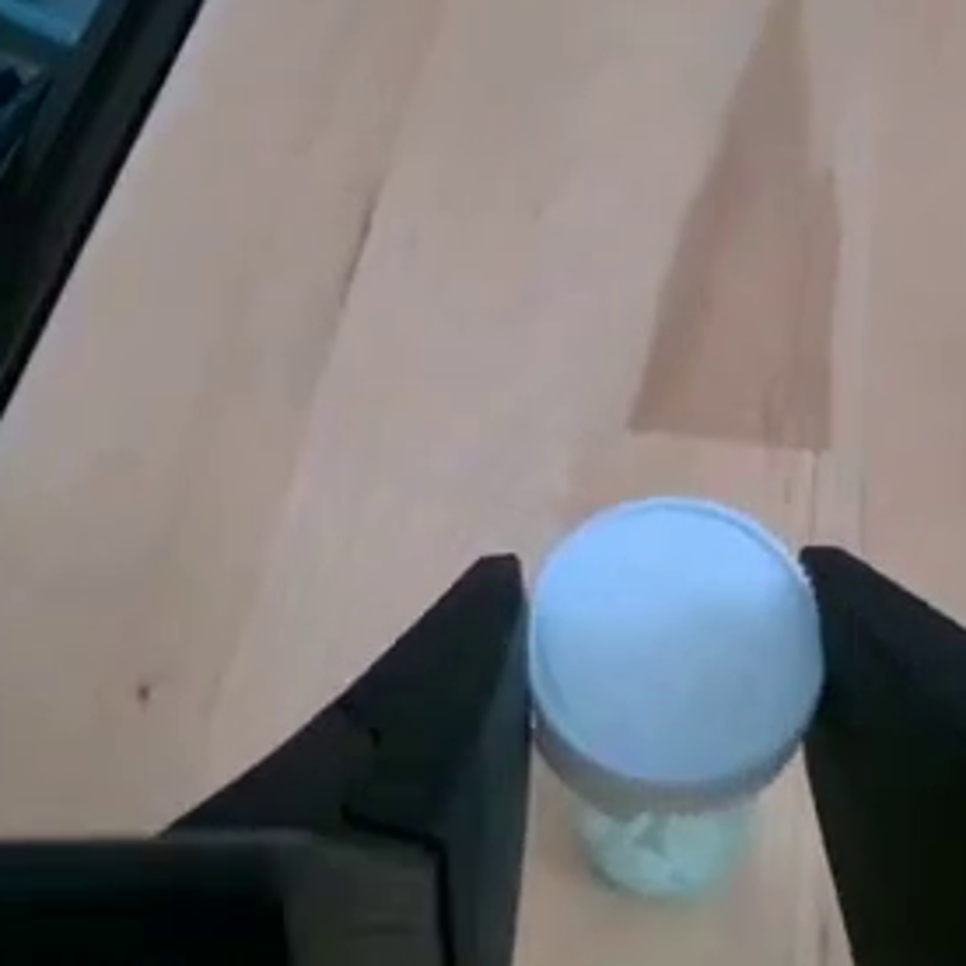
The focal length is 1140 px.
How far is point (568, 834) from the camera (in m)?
0.144
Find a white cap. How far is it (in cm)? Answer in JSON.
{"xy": [670, 610], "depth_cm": 9.8}
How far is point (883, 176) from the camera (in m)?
0.203
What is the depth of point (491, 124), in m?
0.215
